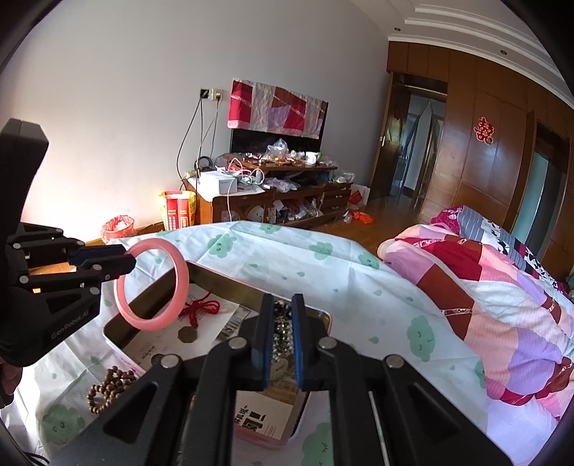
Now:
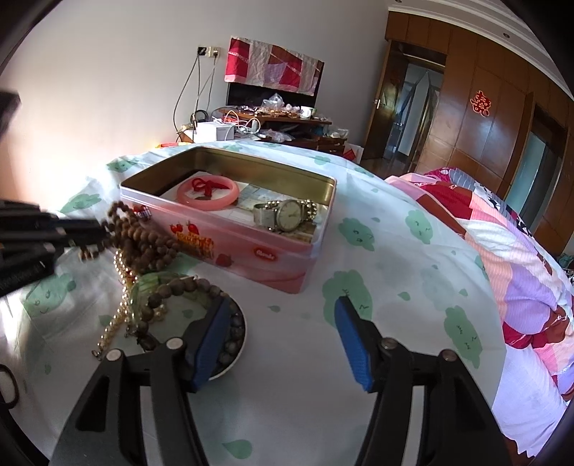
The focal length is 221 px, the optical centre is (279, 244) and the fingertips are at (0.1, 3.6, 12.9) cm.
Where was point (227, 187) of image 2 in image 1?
[213, 312]
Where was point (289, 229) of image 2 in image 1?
[276, 379]
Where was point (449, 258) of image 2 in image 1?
[446, 377]
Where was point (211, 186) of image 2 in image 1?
[196, 308]
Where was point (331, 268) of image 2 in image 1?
[315, 421]
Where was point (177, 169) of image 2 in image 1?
[162, 286]
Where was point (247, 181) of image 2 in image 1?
[237, 301]
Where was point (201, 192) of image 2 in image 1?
[187, 318]
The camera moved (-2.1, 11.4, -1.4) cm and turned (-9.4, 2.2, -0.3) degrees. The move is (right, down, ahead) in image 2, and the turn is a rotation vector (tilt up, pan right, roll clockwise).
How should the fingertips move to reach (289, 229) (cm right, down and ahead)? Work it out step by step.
Same point in image 1: (276, 379)
Lens distortion: too large to triangulate
Depth ~ 22.1 cm
Right of the camera = (x - centre x) * depth / focal length = (289 - 279) * 22.1 / 221 = 1.0 cm
Down from the camera = (y - centre y) * depth / focal length = (229 - 244) * 22.1 / 221 = -1.5 cm
From the fingertips = (right, down, depth) - fingertips = (1.0, -1.5, 22.1) - (0.1, 3.6, 12.9) = (0.9, -5.1, 9.2) cm
Is that point where the fingertips would close? no
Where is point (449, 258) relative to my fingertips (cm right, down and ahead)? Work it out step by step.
Same point in image 1: (446, 377)
Lens distortion: too large to triangulate
Depth ~ 22.0 cm
Right of the camera ~ 21.7 cm
Down from the camera ~ 1.9 cm
From the fingertips = (right, down, depth) - fingertips = (21.7, 1.9, 22.0) - (0.1, 3.6, 12.9) = (21.6, -1.7, 9.1) cm
Is that point where the fingertips would close? no
